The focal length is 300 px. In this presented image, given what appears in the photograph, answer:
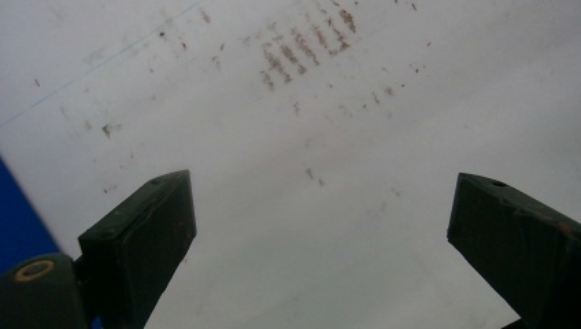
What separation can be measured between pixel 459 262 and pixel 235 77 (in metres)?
0.21

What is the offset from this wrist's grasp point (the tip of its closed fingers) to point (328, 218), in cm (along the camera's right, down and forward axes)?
(1.7, 3.1, 10.0)

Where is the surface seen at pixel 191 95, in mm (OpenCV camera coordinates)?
(-70, -49, 209)

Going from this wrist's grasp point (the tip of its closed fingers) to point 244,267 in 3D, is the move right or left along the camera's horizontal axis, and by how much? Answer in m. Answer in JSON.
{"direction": "left", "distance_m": 0.043}

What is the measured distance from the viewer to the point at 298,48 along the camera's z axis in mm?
209

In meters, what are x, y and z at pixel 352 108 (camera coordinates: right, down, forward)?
(0.044, -0.040, 0.212)

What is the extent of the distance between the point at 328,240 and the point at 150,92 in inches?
6.46

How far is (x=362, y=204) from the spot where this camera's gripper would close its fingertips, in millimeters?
110

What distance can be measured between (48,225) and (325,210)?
19.9 cm

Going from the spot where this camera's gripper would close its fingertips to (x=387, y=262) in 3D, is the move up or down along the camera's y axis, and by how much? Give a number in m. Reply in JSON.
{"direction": "down", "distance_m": 0.063}

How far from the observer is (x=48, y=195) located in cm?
21.0

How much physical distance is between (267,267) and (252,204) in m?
0.05

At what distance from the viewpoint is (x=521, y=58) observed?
20.9cm

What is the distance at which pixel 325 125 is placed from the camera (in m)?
0.21

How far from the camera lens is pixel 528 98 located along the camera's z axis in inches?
8.24

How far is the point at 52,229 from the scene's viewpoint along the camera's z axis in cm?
21.2

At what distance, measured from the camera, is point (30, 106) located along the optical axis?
205 millimetres

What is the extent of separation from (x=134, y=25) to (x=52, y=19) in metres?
0.06

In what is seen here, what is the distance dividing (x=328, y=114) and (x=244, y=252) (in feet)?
0.38

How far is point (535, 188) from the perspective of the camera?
0.698 feet

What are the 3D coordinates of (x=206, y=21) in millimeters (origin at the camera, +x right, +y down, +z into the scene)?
(-59, -100, 206)

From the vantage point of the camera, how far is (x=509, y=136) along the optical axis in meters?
0.21
